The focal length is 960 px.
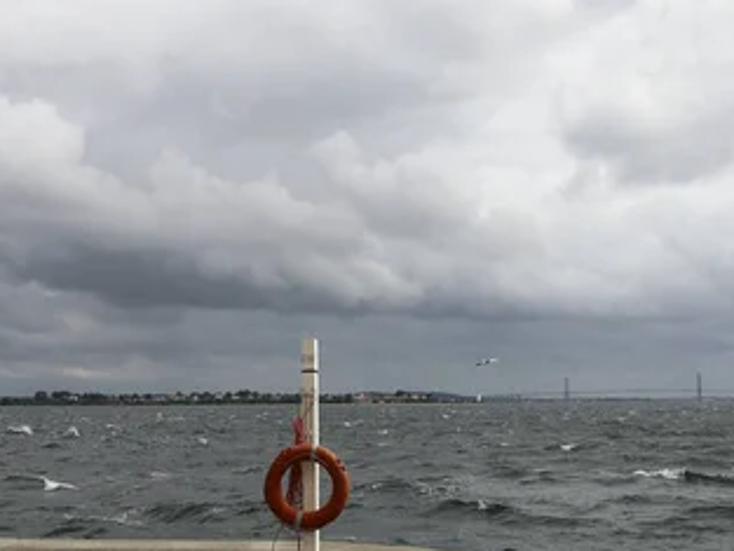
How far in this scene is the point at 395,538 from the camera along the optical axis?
1918 centimetres

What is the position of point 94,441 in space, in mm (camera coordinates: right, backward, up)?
(-19774, -68063, -12117)

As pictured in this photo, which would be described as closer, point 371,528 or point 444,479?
point 371,528

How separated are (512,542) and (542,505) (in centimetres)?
708

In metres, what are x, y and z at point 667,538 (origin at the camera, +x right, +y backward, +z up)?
(5.97, -19.42, -5.27)

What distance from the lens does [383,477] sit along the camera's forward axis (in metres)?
34.2

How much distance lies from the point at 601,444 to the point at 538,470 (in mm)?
20930

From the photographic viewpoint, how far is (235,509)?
24177 millimetres

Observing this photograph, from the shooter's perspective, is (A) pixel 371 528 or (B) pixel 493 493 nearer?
(A) pixel 371 528

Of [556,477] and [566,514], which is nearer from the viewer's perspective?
[566,514]

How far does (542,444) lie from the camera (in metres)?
57.0

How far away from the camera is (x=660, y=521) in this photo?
2173 cm

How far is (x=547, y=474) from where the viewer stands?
1362 inches

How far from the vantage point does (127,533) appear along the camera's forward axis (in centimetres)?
1991

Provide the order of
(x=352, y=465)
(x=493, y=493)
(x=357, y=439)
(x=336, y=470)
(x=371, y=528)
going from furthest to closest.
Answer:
(x=357, y=439)
(x=352, y=465)
(x=493, y=493)
(x=371, y=528)
(x=336, y=470)

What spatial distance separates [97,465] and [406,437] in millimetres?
33144

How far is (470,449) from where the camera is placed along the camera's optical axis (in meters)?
54.0

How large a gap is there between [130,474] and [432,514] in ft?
57.5

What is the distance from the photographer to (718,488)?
96.2 ft

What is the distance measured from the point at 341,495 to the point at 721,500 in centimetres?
2168

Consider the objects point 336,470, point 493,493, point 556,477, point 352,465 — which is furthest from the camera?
point 352,465

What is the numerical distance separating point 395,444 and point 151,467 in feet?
74.3

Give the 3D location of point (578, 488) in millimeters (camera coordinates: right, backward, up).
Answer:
(6417, -29629, -6554)
